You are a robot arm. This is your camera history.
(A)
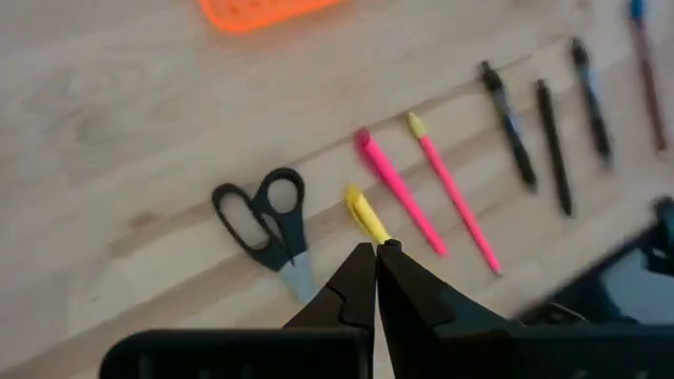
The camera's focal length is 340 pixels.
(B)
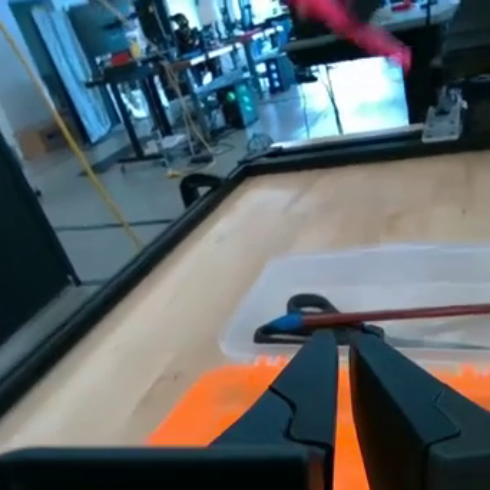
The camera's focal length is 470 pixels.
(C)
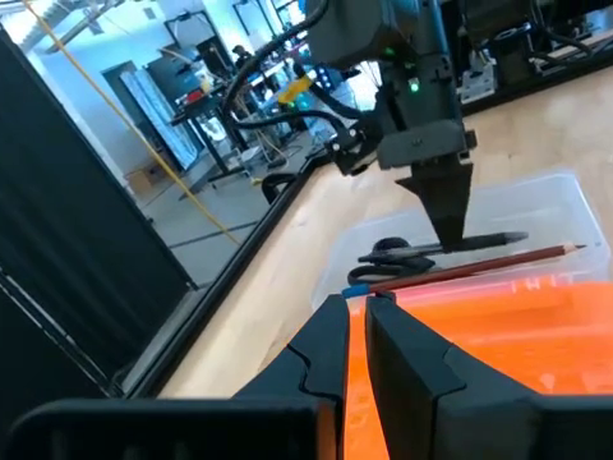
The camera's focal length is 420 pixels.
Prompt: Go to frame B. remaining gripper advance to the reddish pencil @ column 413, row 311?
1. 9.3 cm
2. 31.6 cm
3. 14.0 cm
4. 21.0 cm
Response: 4.

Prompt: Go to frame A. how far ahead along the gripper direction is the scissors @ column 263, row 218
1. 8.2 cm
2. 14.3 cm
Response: 2.

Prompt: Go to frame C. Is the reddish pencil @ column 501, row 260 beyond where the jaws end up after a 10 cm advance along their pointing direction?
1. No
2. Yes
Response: 2.

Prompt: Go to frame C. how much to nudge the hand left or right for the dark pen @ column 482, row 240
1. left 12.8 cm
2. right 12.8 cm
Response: 2.

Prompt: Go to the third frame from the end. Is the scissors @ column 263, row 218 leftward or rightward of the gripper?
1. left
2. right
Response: 1.

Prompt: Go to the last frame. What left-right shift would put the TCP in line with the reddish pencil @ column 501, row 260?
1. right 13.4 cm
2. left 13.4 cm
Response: 1.

